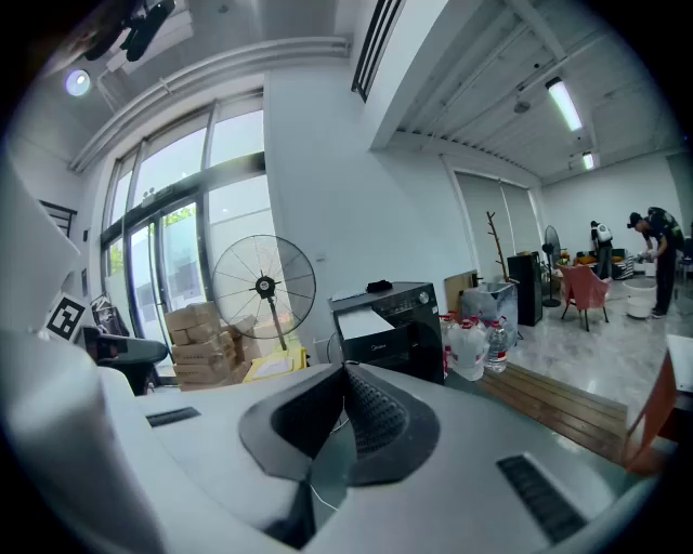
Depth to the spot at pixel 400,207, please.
5.7 feet
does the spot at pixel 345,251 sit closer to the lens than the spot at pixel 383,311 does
no
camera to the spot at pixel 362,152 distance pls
5.5 feet
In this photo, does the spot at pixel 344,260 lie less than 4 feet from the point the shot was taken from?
no
